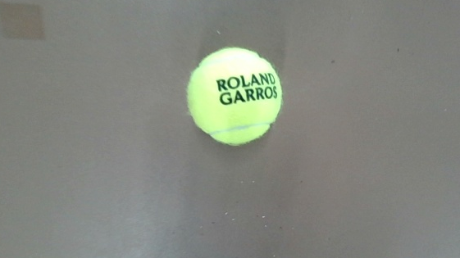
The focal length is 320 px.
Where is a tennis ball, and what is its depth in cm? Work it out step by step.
Position in the image: (235, 95)
Endpoints: (196, 67), (272, 123)
Apparent size = √((272 - 196)² + (123 - 67)²) = 94 px
Actual size ≈ 6.6 cm
Distance from the camera = focal length · actual size / apparent size = 320 · 6.6 / 94 = 22.5 cm
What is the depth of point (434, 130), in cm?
29.5
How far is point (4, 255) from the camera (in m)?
0.292
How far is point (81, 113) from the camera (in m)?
0.256
